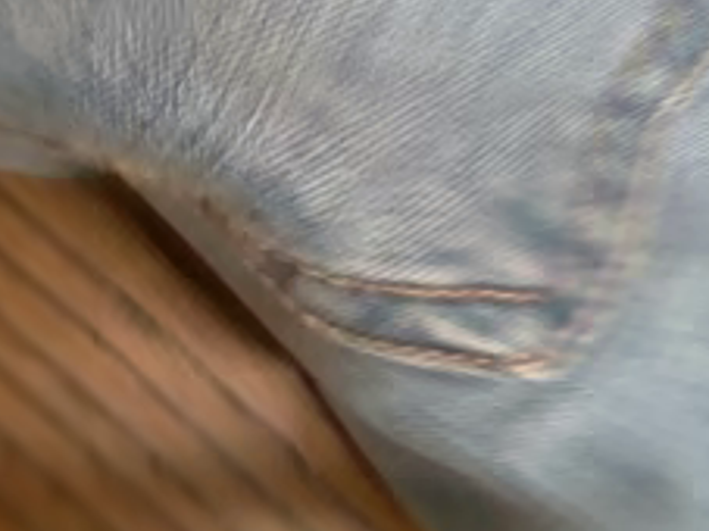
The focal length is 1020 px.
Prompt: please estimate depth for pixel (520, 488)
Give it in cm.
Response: 15.1cm

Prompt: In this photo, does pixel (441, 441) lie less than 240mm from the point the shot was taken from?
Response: yes

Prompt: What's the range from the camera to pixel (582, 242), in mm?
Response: 159mm

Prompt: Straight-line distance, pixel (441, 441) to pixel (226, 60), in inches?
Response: 2.5in

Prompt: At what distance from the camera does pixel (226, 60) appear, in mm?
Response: 145mm

